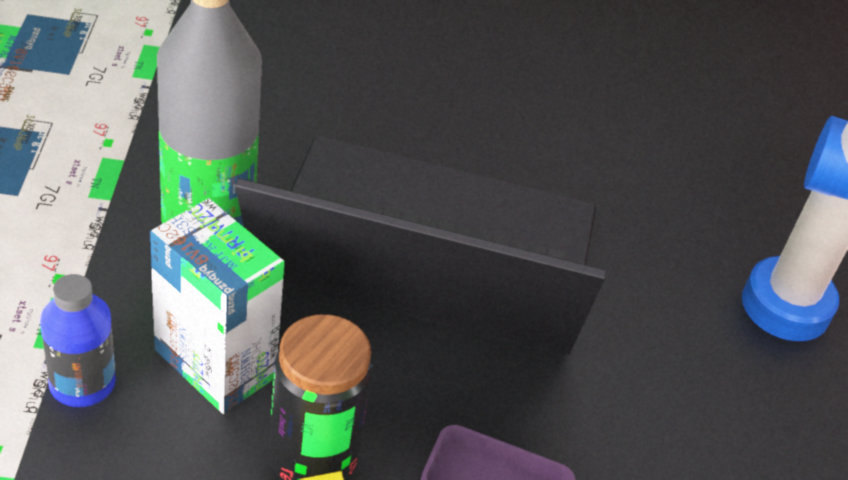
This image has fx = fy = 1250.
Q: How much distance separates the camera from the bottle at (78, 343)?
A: 101.6 cm
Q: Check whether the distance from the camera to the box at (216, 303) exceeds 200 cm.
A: nope
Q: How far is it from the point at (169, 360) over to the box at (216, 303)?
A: 14.7 cm
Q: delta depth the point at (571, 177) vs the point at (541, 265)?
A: 35.4 cm
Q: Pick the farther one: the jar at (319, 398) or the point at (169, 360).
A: the point at (169, 360)
